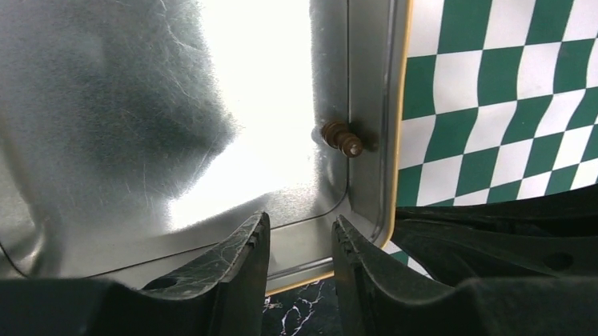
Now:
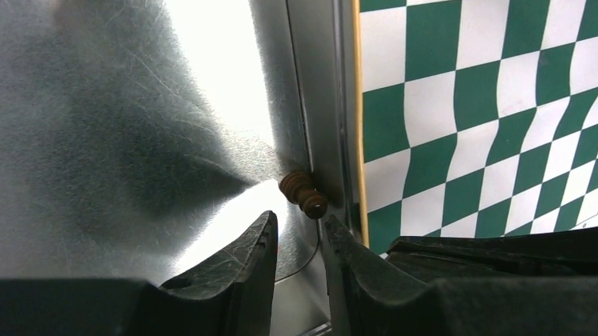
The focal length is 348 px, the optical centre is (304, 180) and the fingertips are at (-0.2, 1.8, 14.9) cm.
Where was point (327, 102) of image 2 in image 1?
[373, 62]
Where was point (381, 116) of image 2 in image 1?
[414, 81]
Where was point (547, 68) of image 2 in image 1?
[567, 59]
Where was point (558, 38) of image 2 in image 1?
[579, 33]
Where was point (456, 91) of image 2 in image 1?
[481, 69]
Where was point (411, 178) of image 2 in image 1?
[433, 144]
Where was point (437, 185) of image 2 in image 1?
[455, 155]
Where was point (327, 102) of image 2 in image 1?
[372, 62]
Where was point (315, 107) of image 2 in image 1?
[359, 64]
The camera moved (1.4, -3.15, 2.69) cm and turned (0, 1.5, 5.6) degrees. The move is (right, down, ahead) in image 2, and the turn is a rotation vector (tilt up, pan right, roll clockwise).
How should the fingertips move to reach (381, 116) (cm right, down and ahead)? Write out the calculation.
Match in image 1: (414, 81)
Lens distortion: small
Corrected for the turn = (414, 81) rotated by (0, -1.5, -5.6) degrees = (394, 72)
Parallax in y = 72 - 116 = -44 px
Pixels from centre = 72 - 180 = -108 px
Depth = (focal length * move down - pixels from centre * move ahead) / parallax = (348 * (-3.15) - (-108) * 2.69) / (-44) = (-1096.2 - (-290.52)) / (-44) = -805.68 / (-44) = 18.3 cm
Right of the camera = (x - centre x) * depth / focal length = (381 - 304) * 18.3 / 348 = 4.0 cm
Down from the camera = (y - centre y) * depth / focal length = (116 - 180) * 18.3 / 348 = -3.4 cm
Offset = (right, down, depth) - fingertips = (4.0, -3.4, 18.3) - (-0.2, 1.8, 14.9) = (4.2, -5.2, 3.4) cm
Between the fingers? no
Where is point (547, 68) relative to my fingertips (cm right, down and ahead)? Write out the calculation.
Match in image 1: (567, 59)
Lens distortion: small
Corrected for the turn = (567, 59) rotated by (0, -1.5, -5.6) degrees = (540, 37)
Parallax in y = 37 - 68 = -31 px
Pixels from centre = 37 - 180 = -143 px
Depth = (focal length * move down - pixels from centre * move ahead) / parallax = (348 * (-3.15) - (-143) * 2.69) / (-31) = (-1096.2 - (-384.67)) / (-31) = -711.53 / (-31) = 23.0 cm
Right of the camera ~ 16.3 cm
Down from the camera ~ -7.5 cm
Offset = (right, down, depth) - fingertips = (16.3, -7.5, 23.0) - (-0.2, 1.8, 14.9) = (16.5, -9.3, 8.1) cm
Between the fingers? no
